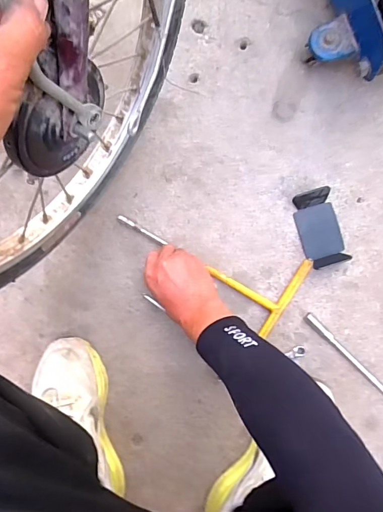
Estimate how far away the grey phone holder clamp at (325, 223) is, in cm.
58.8
